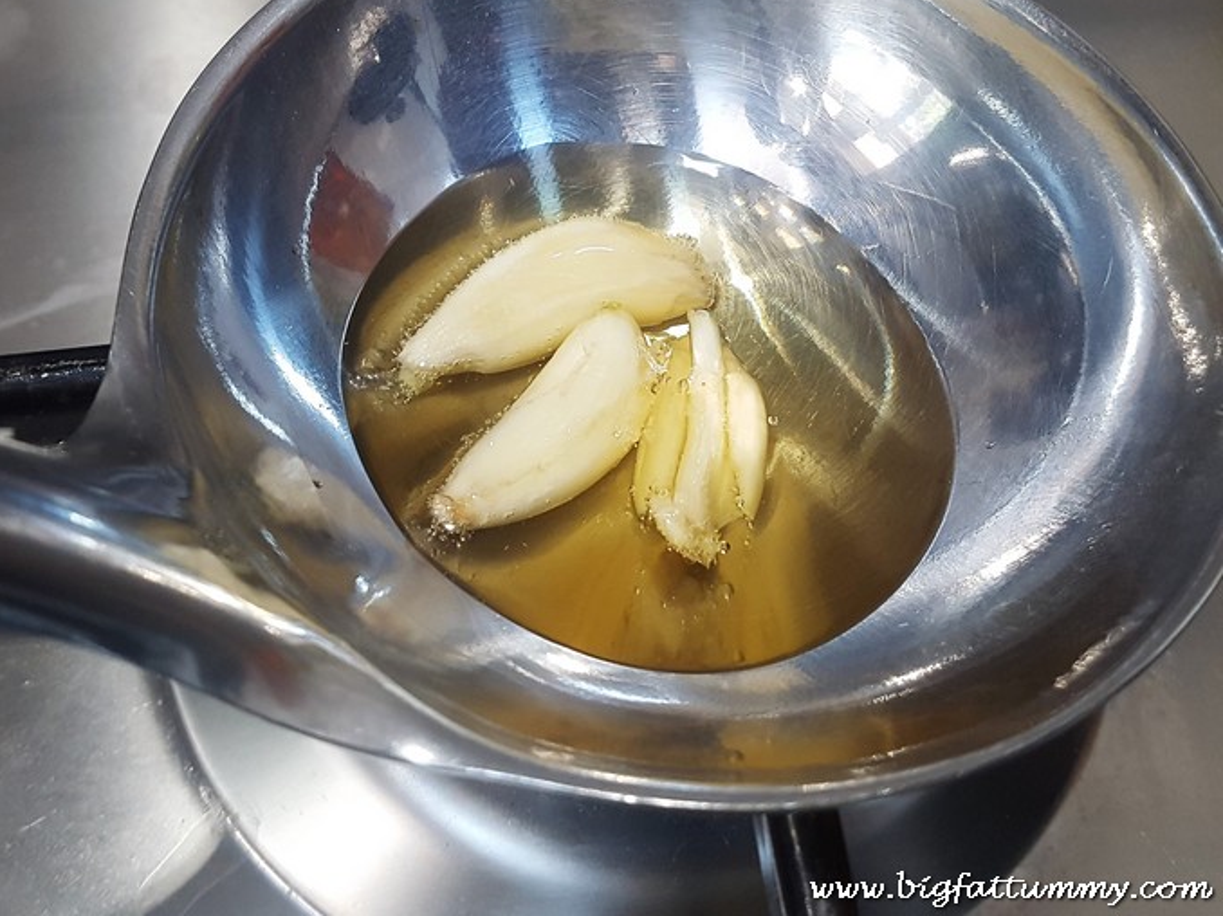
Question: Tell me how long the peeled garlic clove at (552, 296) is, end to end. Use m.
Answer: Roughly 0.028 m at its longest.

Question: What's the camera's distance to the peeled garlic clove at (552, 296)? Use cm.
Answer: It's about 15.6 cm away.

